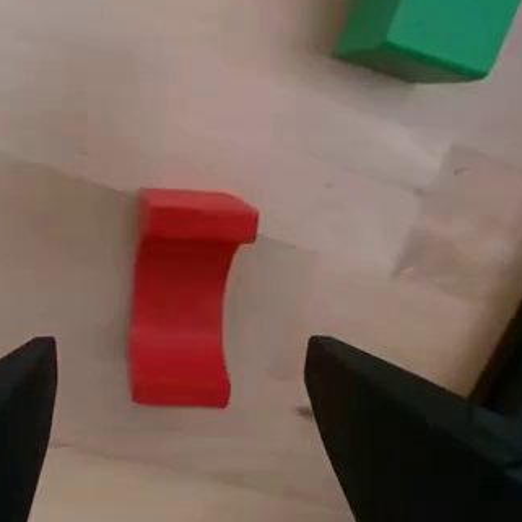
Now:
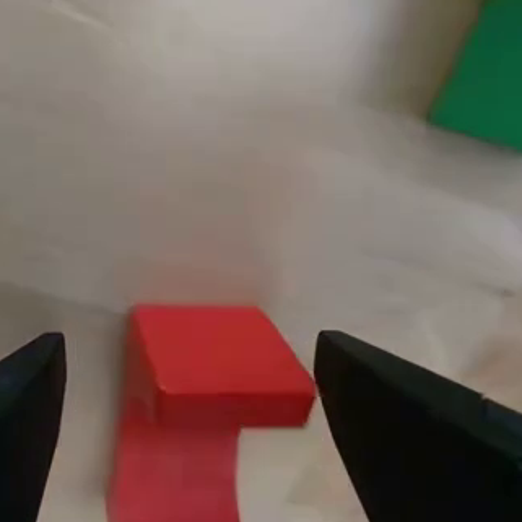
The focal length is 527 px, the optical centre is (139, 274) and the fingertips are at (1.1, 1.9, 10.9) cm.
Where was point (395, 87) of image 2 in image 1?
[310, 34]
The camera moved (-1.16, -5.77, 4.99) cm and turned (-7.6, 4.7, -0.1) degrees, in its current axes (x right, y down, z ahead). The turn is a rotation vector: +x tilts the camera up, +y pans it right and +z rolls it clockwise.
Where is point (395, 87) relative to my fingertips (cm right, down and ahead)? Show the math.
Match in image 1: (310, 34)
Lens distortion: small
Corrected for the turn = (310, 34) rotated by (7.6, -4.7, 0.1) degrees = (274, -49)
Parallax in y = -49 - 87 = -136 px
Pixels from centre = -49 - 274 = -323 px
Depth = (focal length * move down - pixels from centre * move ahead) / parallax = (527 * (-5.77) - (-323) * 4.99) / (-136) = (-3040.79 - (-1611.77)) / (-136) = -1429.02 / (-136) = 10.5 cm
Right of the camera = (x - centre x) * depth / focal length = (395 - 139) * 10.5 / 527 = 5.1 cm
Down from the camera = (y - centre y) * depth / focal length = (87 - 274) * 10.5 / 527 = -3.7 cm
Offset = (right, down, depth) - fingertips = (5.1, -3.7, 10.5) - (1.1, 1.9, 10.9) = (4.0, -5.6, -0.4) cm
Between the fingers? no
